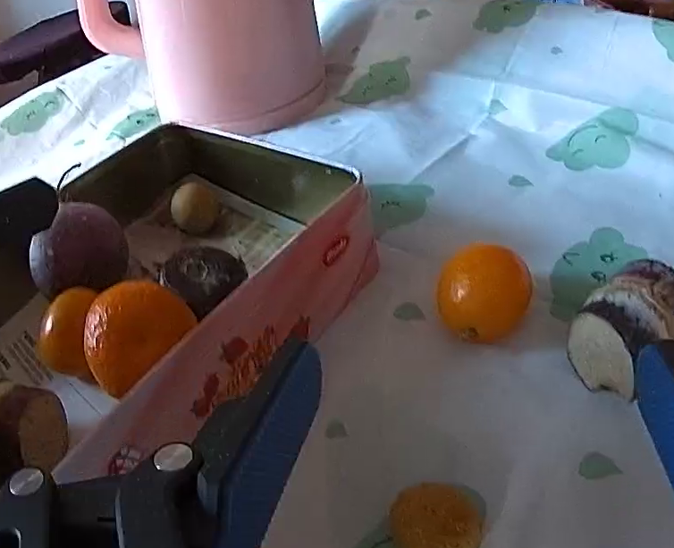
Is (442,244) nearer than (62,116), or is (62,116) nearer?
(442,244)

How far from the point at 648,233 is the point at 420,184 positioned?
125mm

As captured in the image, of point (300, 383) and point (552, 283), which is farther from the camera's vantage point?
point (552, 283)

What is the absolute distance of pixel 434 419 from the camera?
0.187m

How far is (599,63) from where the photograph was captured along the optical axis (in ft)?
1.049

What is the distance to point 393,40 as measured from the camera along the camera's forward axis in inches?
16.04

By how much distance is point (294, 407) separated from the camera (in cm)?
9.8

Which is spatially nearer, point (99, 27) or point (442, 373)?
point (442, 373)

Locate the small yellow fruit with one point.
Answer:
(437,525)

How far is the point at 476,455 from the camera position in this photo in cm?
17.3

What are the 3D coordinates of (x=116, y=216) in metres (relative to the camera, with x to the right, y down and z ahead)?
(-0.129, -0.029, 0.300)

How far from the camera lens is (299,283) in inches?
8.17

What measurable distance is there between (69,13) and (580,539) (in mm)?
2404

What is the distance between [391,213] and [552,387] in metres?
0.129

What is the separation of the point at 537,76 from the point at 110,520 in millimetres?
362

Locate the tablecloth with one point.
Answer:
(648, 142)

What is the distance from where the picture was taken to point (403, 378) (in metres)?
0.204

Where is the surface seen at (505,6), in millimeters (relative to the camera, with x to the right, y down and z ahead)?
(122, -204, 368)

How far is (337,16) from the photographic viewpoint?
17.66 inches
